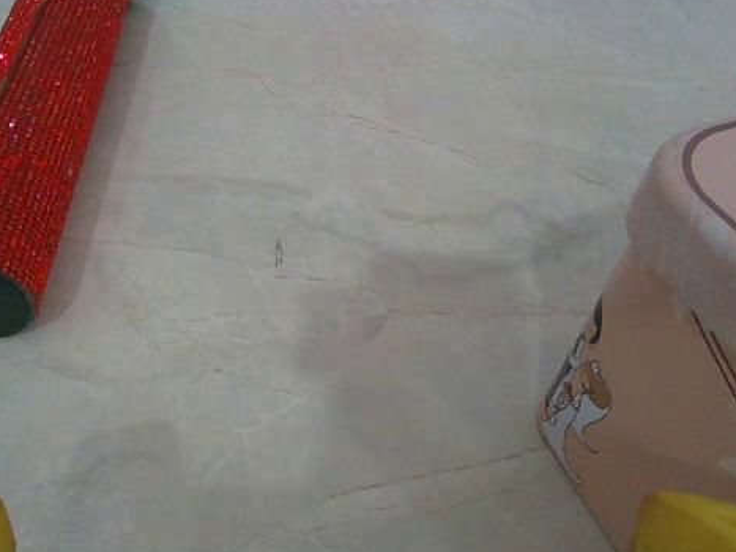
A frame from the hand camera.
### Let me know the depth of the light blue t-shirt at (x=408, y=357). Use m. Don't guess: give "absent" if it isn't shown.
absent

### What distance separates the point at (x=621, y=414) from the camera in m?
Estimated at 0.130 metres.

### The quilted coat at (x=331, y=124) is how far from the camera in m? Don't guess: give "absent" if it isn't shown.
absent

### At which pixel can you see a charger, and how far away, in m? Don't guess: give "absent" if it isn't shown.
absent

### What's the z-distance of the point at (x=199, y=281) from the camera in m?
0.191 metres, roughly.

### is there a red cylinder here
Yes

